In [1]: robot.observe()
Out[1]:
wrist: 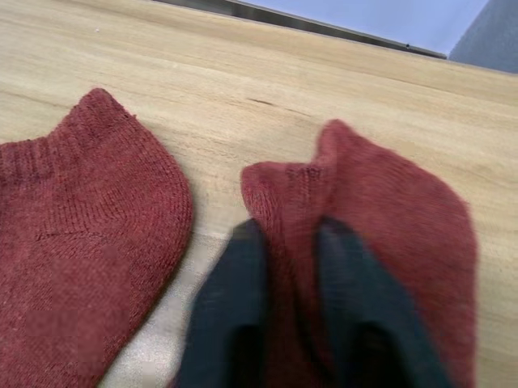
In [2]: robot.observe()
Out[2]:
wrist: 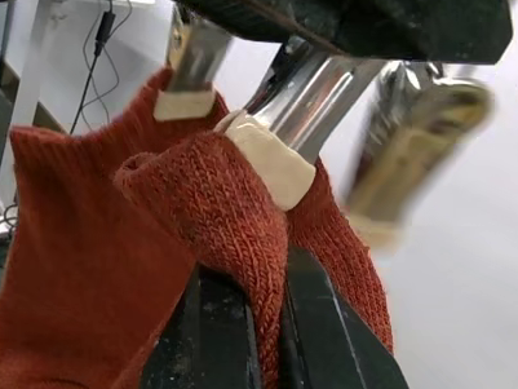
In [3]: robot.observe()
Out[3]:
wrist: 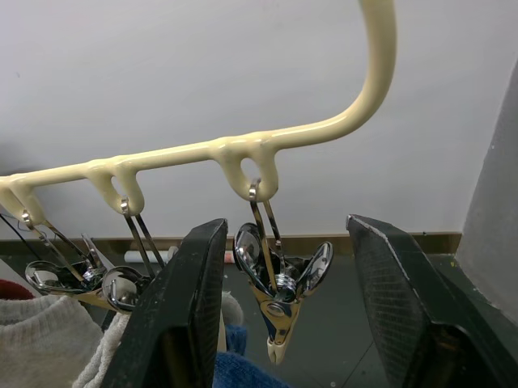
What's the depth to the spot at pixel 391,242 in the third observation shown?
3.0 inches

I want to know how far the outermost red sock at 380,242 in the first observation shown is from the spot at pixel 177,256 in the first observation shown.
2.4 inches

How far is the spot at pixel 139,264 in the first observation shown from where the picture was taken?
3.5 inches

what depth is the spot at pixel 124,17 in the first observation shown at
6.4 inches

